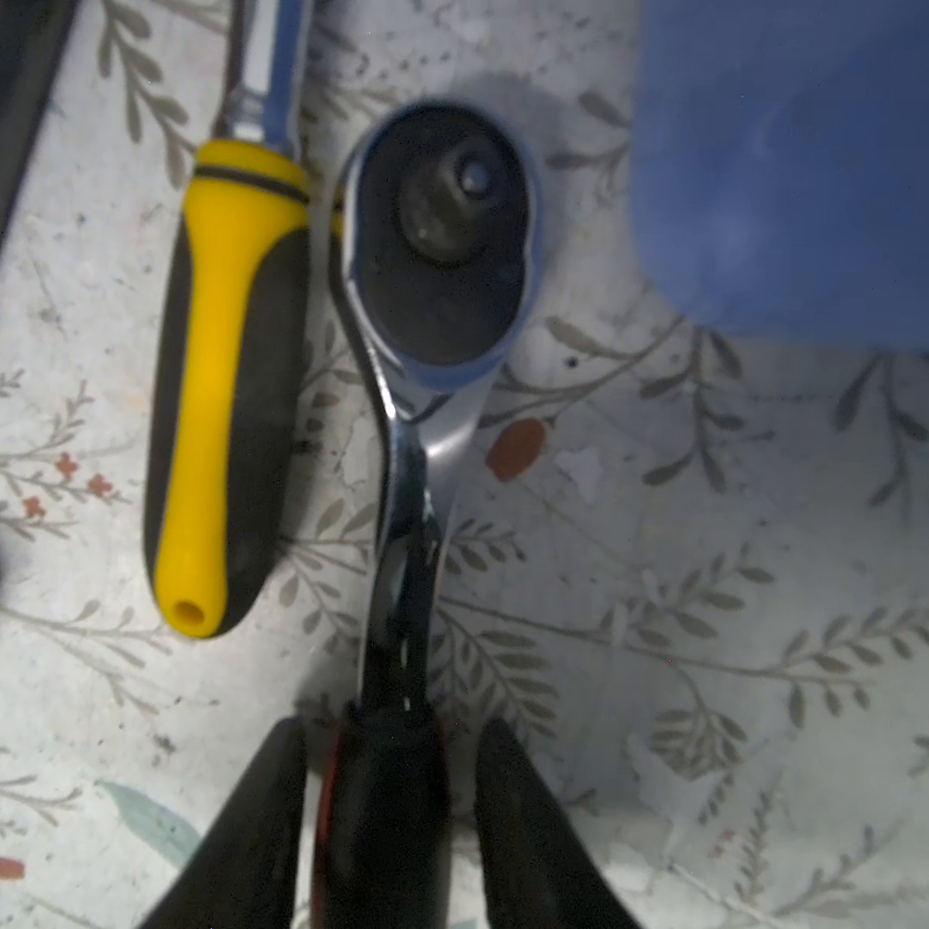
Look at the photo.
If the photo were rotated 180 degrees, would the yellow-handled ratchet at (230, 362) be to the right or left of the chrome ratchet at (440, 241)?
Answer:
Right.
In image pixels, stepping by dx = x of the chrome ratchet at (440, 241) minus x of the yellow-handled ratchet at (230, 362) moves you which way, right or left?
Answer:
Right.
